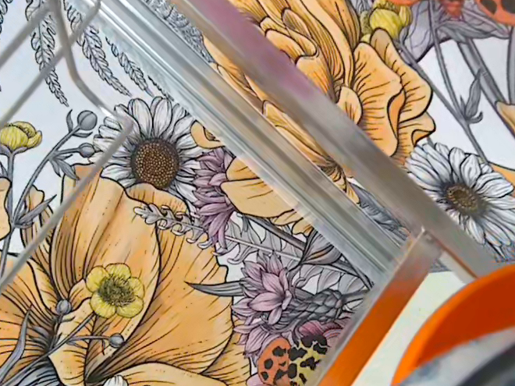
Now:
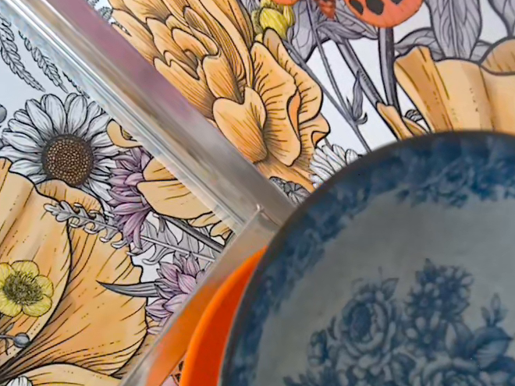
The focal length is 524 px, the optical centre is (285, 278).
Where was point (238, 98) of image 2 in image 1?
[332, 97]
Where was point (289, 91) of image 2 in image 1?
[393, 90]
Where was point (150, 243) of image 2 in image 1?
[234, 243]
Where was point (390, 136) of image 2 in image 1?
[507, 135]
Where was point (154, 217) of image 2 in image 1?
[237, 217]
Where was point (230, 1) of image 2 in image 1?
[338, 3]
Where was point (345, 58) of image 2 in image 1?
[465, 58]
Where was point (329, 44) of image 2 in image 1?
[449, 44]
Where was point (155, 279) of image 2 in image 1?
[240, 278]
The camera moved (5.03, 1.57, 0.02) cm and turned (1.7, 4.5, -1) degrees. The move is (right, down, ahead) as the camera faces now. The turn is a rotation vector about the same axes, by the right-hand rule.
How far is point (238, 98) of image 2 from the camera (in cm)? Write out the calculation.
Match in image 1: (332, 97)
Lens distortion: small, but non-square pixels can throw off triangulation
Depth by eye ~ 48.4 cm
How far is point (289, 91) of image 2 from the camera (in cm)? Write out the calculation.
Match in image 1: (393, 90)
Lens distortion: small, but non-square pixels can throw off triangulation
Depth by eye ~ 41.9 cm
